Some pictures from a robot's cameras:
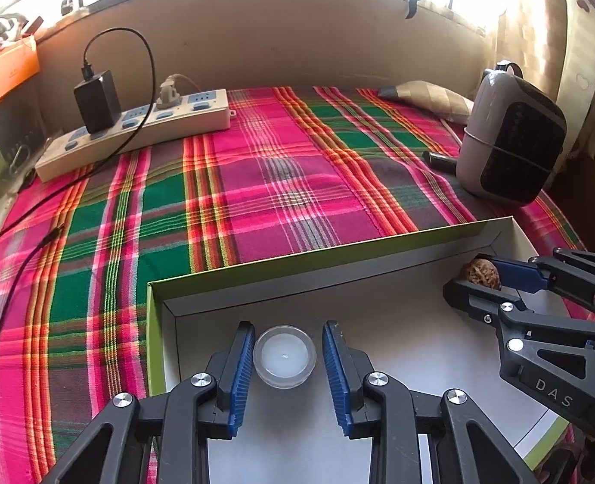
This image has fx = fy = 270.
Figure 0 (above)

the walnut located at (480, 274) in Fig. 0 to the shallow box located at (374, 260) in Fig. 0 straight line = 2.8 inches.
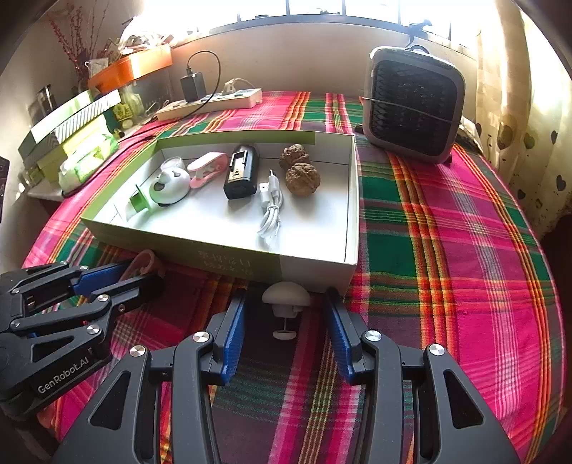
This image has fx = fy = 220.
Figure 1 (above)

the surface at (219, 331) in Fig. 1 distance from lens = 3.2 inches.
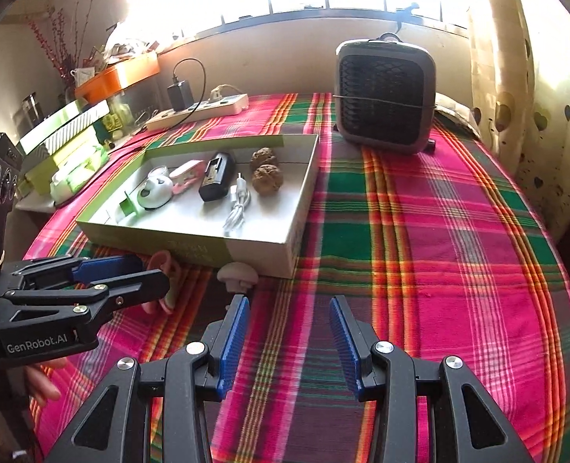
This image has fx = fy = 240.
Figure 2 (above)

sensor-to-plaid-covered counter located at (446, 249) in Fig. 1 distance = 5.5 inches.
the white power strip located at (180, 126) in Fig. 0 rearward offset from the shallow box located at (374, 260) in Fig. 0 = 4.0 inches.
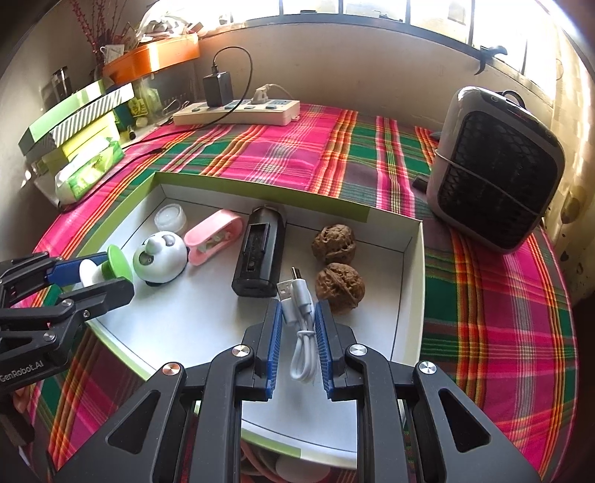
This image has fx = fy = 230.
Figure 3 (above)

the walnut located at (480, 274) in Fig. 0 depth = 5.2 inches.
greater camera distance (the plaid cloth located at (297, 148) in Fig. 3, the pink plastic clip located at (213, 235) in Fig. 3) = The plaid cloth.
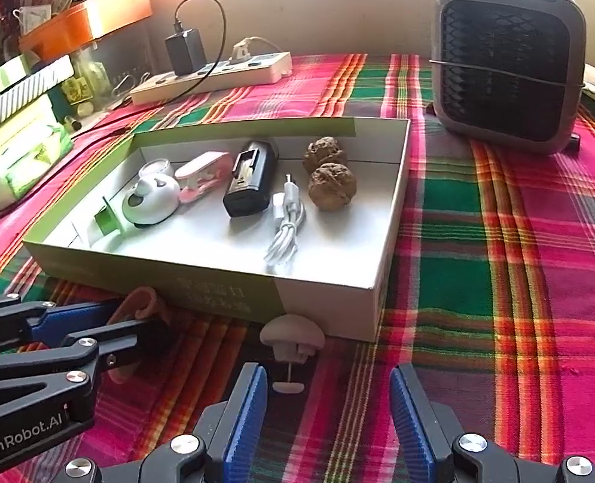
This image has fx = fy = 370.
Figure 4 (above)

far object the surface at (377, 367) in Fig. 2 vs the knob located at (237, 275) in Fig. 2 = The knob located at (237, 275) in Fig. 2.
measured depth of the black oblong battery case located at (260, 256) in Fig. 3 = 5.5 inches.
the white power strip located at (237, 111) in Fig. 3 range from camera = 12.8 inches.
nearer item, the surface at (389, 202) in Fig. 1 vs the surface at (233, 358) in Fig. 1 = The surface at (233, 358) in Fig. 1.
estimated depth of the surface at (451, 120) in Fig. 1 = 6.1 inches.
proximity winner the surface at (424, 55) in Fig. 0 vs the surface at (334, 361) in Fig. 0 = The surface at (334, 361) in Fig. 0.
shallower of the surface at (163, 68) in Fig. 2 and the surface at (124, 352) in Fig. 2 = The surface at (124, 352) in Fig. 2.
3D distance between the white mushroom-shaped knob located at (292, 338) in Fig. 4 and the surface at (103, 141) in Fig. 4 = 16.6 inches.
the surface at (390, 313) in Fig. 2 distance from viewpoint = 5.1 inches.
